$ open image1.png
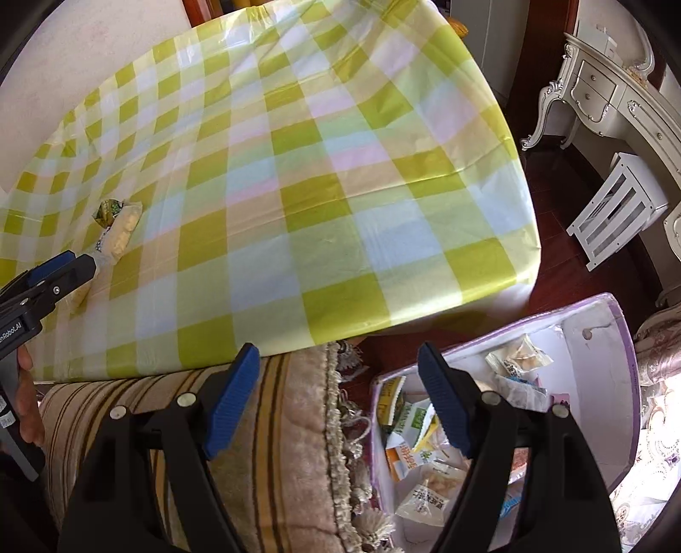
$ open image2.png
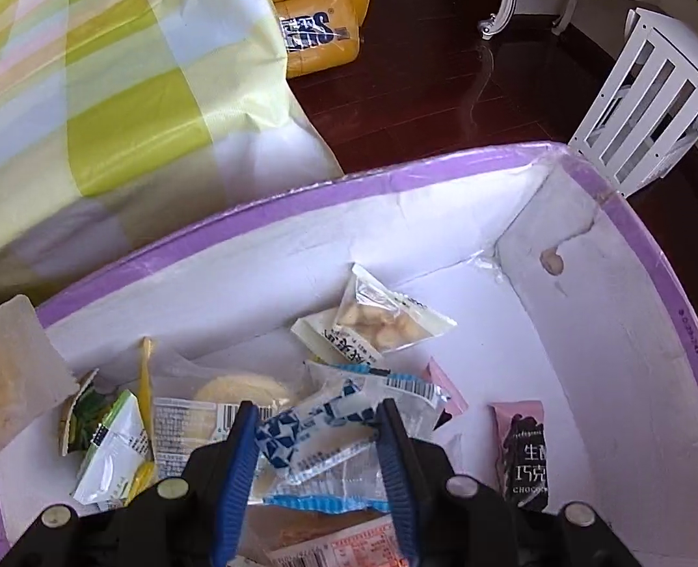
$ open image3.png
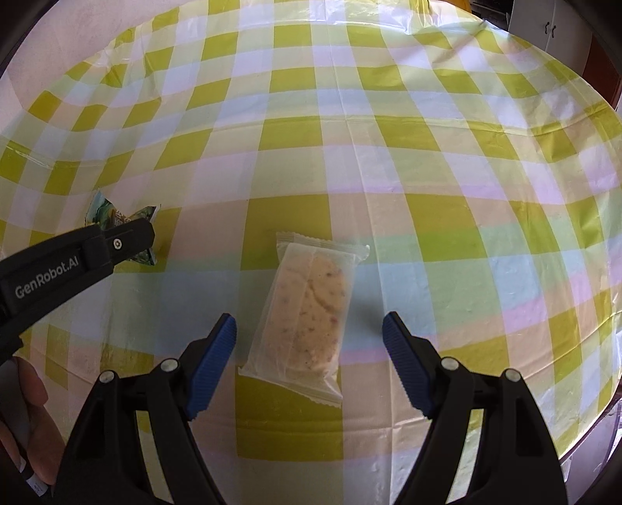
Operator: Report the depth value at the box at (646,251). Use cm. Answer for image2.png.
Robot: 15.3
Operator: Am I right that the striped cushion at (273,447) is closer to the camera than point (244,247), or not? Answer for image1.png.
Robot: Yep
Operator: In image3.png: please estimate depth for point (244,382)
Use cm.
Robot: 11.2
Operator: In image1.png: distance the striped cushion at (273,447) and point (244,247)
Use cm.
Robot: 15.7
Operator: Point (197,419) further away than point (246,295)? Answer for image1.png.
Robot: Nope
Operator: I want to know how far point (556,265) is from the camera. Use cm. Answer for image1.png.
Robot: 78.6
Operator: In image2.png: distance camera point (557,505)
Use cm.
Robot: 20.3
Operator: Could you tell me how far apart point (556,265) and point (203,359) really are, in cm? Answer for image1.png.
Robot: 115.9
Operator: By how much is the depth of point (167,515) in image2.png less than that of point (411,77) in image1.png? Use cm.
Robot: 15.9
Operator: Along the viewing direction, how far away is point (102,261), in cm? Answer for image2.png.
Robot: 18.3
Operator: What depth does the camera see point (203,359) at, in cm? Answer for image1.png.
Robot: 17.7
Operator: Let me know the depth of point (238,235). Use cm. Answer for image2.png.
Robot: 15.1
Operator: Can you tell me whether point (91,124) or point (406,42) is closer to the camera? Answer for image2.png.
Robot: point (91,124)
